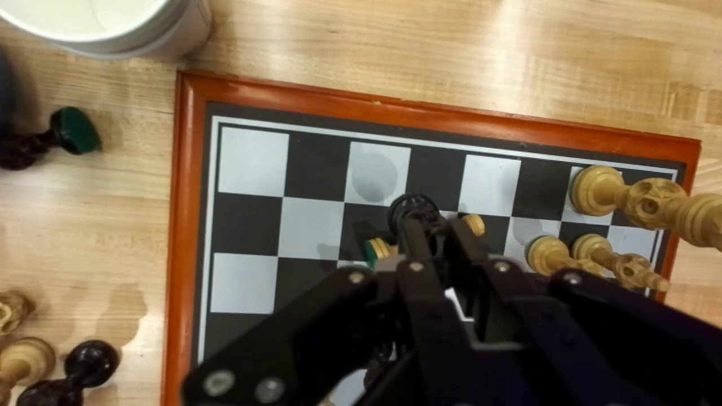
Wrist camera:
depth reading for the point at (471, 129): 277 mm.
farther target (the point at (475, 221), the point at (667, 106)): The point at (667, 106).
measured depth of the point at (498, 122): 281 mm.
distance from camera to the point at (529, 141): 284 mm.
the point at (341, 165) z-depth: 266 mm.
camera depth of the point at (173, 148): 255 mm.
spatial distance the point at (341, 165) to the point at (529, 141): 131 mm.
